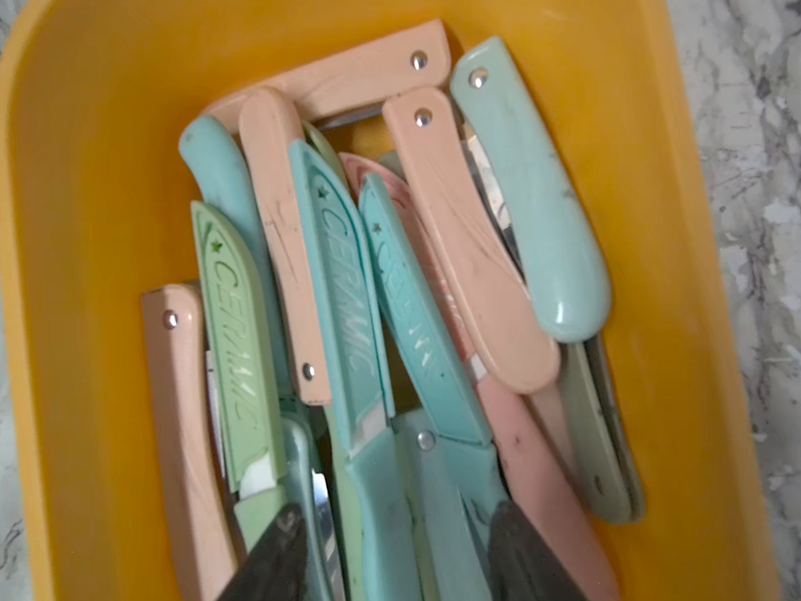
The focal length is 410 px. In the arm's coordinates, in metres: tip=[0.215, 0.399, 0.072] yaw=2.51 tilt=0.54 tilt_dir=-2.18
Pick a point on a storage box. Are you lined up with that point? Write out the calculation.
Storage box: pixel (81, 183)
Where the gripper would land: (390, 475)
Gap right in the picture ≈ -0.089 m
Gap up in the picture ≈ 0.081 m
Picture right, in the arm's axes = (cos(yaw), sin(yaw)) = (cos(2.51), sin(2.51)) = (-0.807, 0.590)
Picture up, in the arm's axes = (-sin(yaw), cos(yaw)) = (-0.590, -0.807)
Move = gap right × picture right + gap up × picture up = -0.089 × (-0.807, 0.590) + 0.081 × (-0.590, -0.807) = (0.024, -0.118) m
Goal = tip + move = (0.215, 0.399) + (0.024, -0.118) = (0.239, 0.281) m
Length of the move = √(0.024² + (-0.118)²) = 0.120 m
Lined up (within 0.02 m)? 0.120 ≥ 0.02, so no
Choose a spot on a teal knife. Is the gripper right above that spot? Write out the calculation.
Teal knife: pixel (377, 501)
Where the gripper would land: (390, 475)
Gap right in the picture ≈ -0.004 m
Gap up in the picture ≈ -0.007 m
Picture right, in the arm's axes = (cos(yaw), sin(yaw)) = (cos(2.51), sin(2.51)) = (-0.807, 0.590)
Picture up, in the arm's axes = (-sin(yaw), cos(yaw)) = (-0.590, -0.807)
Move = gap right × picture right + gap up × picture up = -0.004 × (-0.807, 0.590) + (-0.007) × (-0.590, -0.807) = (0.007, 0.003) m
Goal = tip + move = (0.215, 0.399) + (0.007, 0.003) = (0.222, 0.402) m
Length of the move = √(0.007² + 0.003²) = 0.008 m
Lined up (within 0.02 m)? 0.008 < 0.02, so yes
